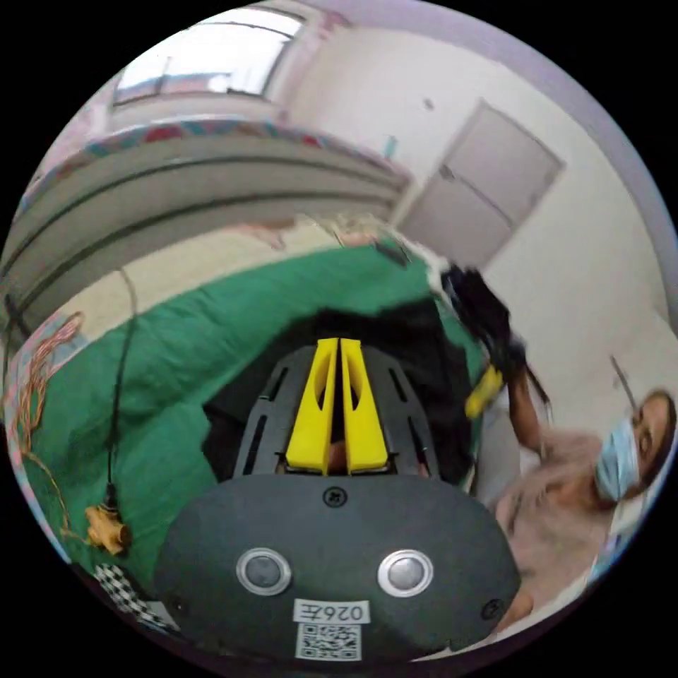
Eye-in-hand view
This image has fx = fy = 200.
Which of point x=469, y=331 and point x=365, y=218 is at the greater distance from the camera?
point x=365, y=218
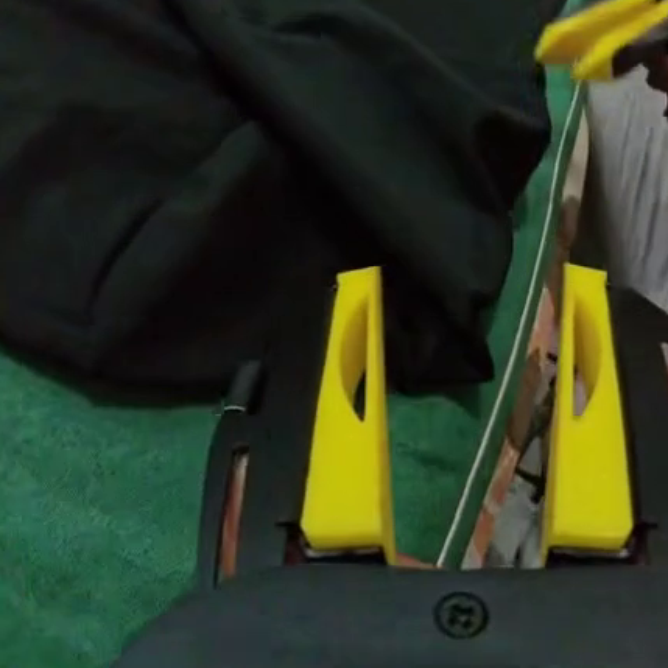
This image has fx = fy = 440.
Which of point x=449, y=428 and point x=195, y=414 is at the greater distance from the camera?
point x=449, y=428
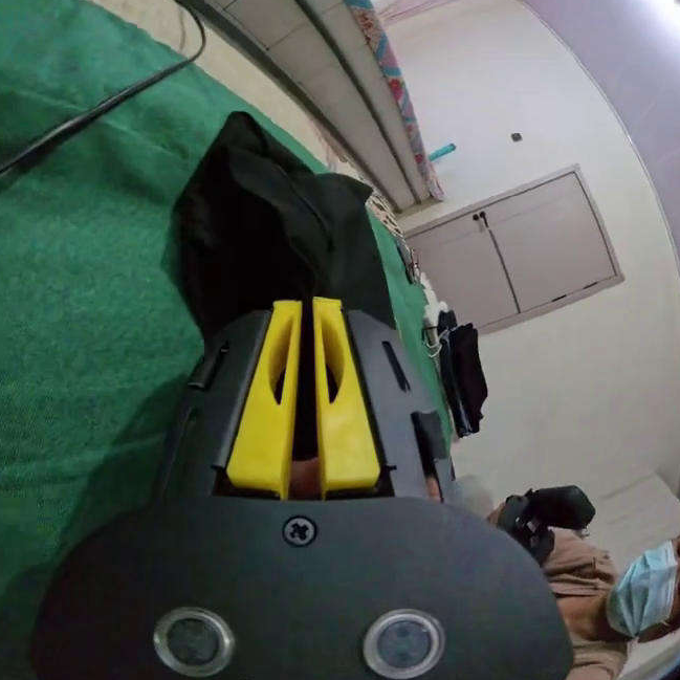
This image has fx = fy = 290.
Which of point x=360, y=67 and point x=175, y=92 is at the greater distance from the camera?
point x=360, y=67
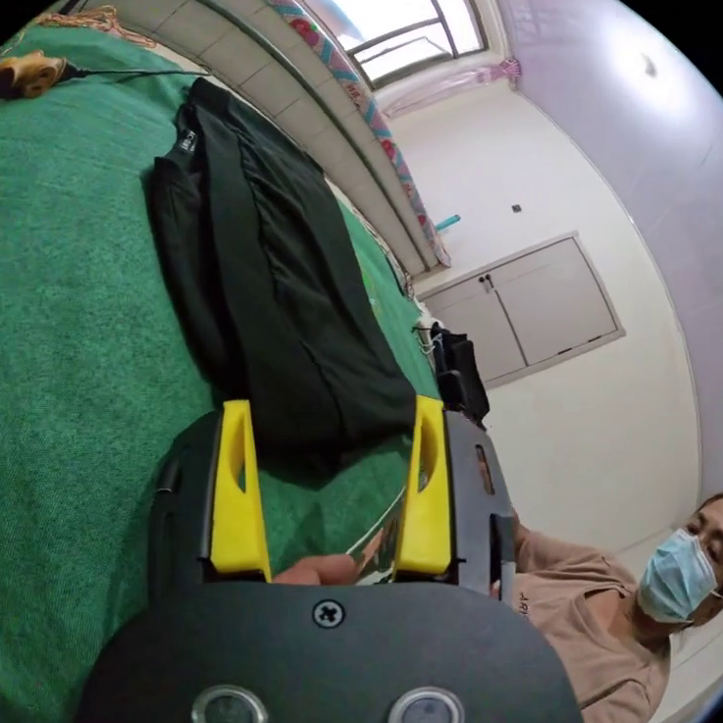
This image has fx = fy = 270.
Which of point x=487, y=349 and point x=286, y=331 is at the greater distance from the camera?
point x=487, y=349
